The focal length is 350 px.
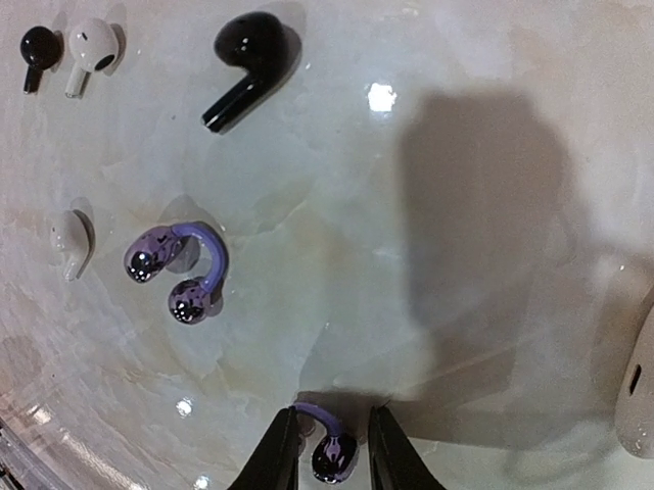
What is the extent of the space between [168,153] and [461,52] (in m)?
0.08

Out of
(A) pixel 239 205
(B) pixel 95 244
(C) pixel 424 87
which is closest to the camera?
(C) pixel 424 87

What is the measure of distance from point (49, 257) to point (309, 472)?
14.4cm

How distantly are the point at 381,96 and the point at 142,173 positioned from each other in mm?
73

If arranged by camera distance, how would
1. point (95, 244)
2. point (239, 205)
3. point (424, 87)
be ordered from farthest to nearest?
point (95, 244), point (239, 205), point (424, 87)

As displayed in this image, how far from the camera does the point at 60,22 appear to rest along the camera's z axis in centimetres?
9.0

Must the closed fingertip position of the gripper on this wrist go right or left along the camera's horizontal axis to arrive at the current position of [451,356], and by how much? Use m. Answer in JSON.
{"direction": "right", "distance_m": 0.030}

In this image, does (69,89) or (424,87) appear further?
(69,89)

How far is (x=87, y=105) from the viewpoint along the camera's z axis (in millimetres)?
95

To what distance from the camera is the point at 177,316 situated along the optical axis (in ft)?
0.30

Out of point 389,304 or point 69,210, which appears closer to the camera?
point 389,304

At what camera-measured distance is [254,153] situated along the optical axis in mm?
82

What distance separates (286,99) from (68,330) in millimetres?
151

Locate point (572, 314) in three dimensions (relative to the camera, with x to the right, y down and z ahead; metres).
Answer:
(0.060, 0.018, 0.070)

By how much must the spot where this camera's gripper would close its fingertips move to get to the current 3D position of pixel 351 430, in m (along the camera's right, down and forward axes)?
(0.006, 0.006, 0.005)

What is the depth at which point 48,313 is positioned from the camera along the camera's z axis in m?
0.14

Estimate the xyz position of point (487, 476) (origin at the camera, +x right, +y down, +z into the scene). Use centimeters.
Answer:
(5.3, 7.8, 9.0)

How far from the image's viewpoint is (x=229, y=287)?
95 millimetres

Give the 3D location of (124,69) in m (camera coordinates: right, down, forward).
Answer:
(-0.064, -0.054, 0.087)

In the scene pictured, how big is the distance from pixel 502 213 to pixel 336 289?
4.3 centimetres

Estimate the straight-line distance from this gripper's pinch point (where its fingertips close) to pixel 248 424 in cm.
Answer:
3.7

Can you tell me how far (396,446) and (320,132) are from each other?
7.4 centimetres

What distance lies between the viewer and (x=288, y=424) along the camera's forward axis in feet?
0.27

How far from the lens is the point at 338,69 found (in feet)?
0.23

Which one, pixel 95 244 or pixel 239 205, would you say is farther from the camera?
pixel 95 244

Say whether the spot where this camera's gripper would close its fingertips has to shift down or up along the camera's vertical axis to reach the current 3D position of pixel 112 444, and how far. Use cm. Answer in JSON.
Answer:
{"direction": "down", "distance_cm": 6.9}

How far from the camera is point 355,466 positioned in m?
0.09
